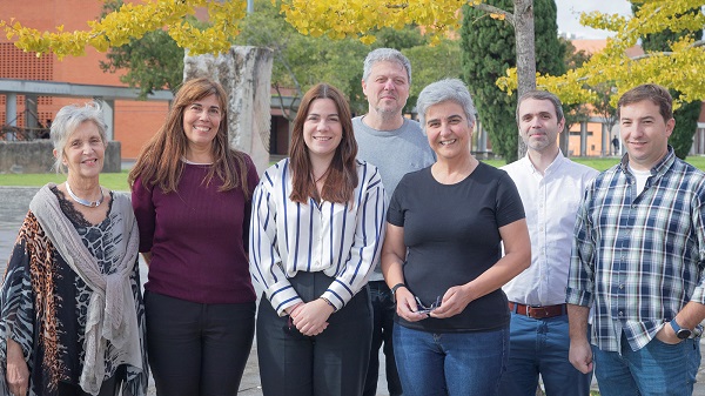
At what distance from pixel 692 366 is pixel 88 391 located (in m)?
2.72

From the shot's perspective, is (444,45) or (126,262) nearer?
(126,262)

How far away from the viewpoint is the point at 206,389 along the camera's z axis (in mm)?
4293

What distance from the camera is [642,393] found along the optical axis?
3867mm

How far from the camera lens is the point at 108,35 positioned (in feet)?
21.8

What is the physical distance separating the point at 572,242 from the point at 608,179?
1.39 feet

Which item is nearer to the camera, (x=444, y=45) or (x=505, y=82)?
(x=505, y=82)

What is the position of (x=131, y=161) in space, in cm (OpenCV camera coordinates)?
(-1170, -192, 4675)

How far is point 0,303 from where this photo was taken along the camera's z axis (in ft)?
13.2

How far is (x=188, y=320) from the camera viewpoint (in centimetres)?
422

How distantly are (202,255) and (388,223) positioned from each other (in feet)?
2.97

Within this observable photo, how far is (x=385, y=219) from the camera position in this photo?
13.5 ft

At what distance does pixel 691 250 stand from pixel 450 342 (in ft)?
3.59

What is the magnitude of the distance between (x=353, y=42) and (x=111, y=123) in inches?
567

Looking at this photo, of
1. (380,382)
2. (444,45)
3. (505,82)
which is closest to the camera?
(380,382)

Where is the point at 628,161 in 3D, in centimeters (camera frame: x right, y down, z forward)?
(124, -16, 397)

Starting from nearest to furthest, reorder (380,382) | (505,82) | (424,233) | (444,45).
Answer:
(424,233)
(380,382)
(505,82)
(444,45)

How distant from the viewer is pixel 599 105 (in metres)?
53.8

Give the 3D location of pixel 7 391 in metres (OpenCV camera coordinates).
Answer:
(-1.58, 0.89, 4.05)

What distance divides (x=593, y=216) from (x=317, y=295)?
1.29 meters

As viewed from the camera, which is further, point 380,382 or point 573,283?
point 380,382

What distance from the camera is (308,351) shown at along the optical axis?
13.1 feet

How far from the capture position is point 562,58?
25.2 metres
